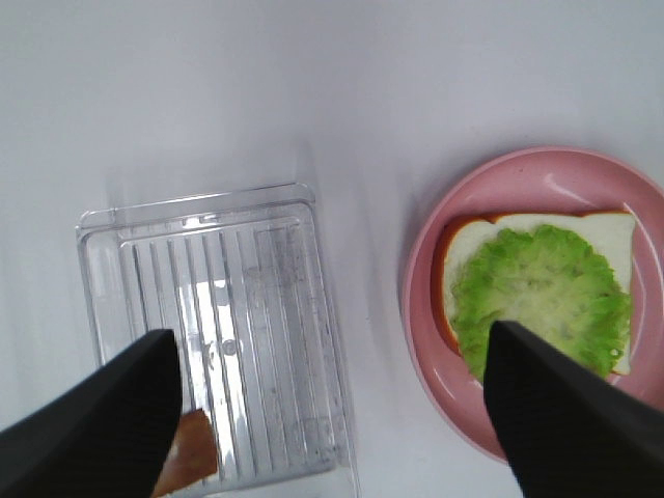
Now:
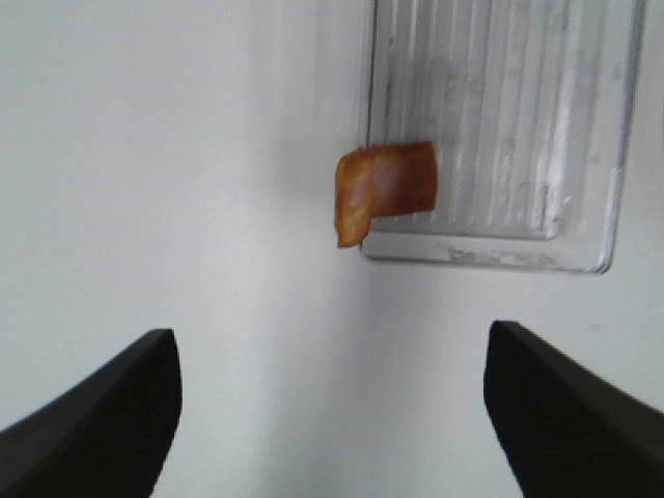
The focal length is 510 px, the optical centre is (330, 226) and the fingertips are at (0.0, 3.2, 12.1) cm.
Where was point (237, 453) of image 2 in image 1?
out of view
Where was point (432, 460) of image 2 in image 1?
out of view
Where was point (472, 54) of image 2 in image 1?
[220, 320]
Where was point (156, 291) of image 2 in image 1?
out of view
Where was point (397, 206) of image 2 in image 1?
[182, 479]
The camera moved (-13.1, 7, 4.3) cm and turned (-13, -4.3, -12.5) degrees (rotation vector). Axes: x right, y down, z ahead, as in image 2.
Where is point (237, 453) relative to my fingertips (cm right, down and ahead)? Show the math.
Match in image 1: out of view, so can't triangulate
Depth: about 33.4 cm
Right of the camera: about -6.0 cm
Down from the camera: about 14.7 cm
From the fingertips = (right, down, depth) - fingertips = (-6.0, 14.7, 33.4) - (0.0, 3.2, 12.1) = (-6.0, 11.5, 21.3) cm
Between the fingers? no
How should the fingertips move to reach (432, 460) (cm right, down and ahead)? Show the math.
Match in image 1: out of view, so can't triangulate
Depth: about 33.9 cm
Right of the camera: about 6.7 cm
Down from the camera: about 15.4 cm
From the fingertips = (right, down, depth) - fingertips = (6.7, 15.4, 33.9) - (0.0, 3.2, 12.1) = (6.7, 12.2, 21.8) cm
Between the fingers? no
